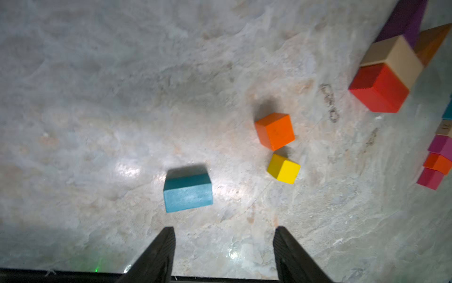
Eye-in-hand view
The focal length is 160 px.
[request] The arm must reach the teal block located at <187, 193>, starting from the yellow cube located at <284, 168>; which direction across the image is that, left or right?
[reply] left
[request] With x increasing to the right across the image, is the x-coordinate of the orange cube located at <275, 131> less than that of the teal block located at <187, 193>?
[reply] no
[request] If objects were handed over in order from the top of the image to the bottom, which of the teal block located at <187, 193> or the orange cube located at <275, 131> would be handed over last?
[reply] the teal block
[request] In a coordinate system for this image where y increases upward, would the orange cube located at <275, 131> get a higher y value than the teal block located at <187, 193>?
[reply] yes
